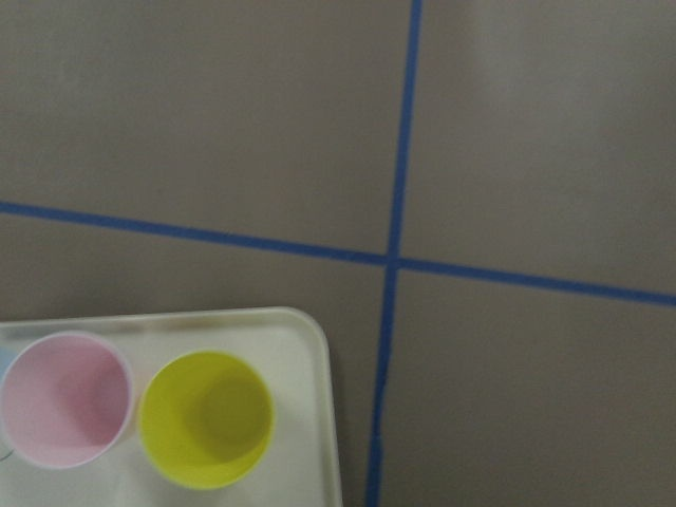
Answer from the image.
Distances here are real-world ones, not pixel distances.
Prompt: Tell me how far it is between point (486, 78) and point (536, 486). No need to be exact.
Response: 31 cm.

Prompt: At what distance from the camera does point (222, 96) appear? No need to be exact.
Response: 40 cm.

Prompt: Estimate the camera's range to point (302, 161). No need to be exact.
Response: 39 cm.

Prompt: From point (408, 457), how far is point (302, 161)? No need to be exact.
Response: 23 cm.

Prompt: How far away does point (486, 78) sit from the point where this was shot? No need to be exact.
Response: 40 cm.

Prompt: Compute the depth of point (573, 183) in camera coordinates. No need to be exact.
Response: 38 cm.

